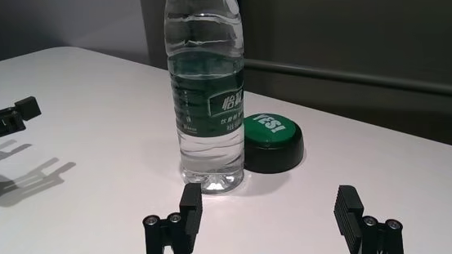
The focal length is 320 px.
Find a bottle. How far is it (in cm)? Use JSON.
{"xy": [203, 24], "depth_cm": 23.4}
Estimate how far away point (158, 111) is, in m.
0.475
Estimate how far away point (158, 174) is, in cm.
35.3
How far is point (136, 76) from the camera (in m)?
0.585
